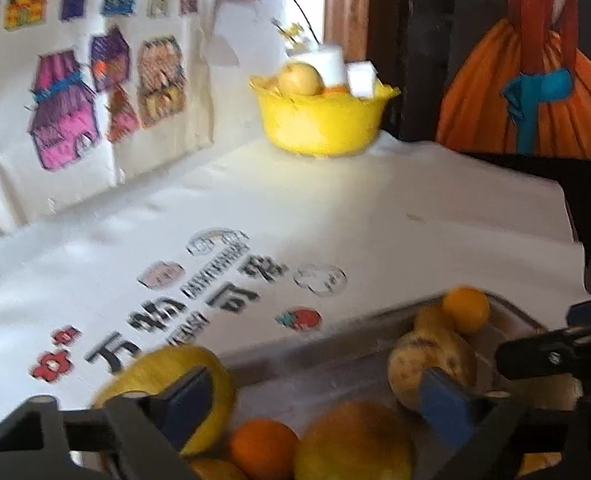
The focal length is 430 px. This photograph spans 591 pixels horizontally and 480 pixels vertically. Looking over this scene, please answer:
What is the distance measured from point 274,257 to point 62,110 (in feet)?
0.818

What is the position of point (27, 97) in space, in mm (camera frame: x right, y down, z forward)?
(-238, -130, 311)

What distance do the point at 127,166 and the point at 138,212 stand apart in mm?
53

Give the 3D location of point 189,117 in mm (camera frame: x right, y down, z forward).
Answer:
(-137, -159, 527)

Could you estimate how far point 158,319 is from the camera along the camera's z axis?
0.973ft

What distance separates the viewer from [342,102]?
20.58 inches

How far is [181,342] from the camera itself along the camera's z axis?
0.277 m

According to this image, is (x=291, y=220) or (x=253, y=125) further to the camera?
(x=253, y=125)

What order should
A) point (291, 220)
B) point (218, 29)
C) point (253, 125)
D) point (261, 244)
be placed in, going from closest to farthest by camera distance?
point (261, 244)
point (291, 220)
point (218, 29)
point (253, 125)

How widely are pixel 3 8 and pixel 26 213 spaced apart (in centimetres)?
18.3

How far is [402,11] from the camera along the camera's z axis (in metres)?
0.776

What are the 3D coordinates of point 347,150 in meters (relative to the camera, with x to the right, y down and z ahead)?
(0.071, -0.126, 0.588)

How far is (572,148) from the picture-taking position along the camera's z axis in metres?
1.025

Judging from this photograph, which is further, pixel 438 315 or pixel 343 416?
pixel 438 315

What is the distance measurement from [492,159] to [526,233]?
66.5 cm

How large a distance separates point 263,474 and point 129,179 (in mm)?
380

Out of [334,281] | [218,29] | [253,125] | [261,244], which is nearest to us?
[334,281]

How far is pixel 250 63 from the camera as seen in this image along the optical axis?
0.620 metres

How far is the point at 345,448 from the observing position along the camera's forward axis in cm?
15.2

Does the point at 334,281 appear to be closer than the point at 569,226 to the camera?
Yes

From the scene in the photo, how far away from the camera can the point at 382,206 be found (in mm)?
467

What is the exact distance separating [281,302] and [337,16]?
532 millimetres

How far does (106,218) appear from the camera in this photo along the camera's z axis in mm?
429
